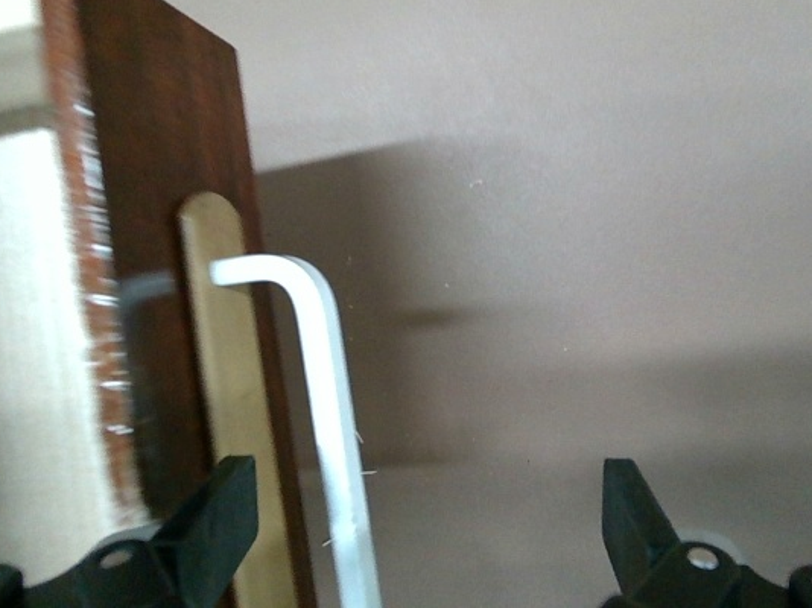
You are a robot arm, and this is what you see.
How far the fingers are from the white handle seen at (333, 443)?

2.8 cm.

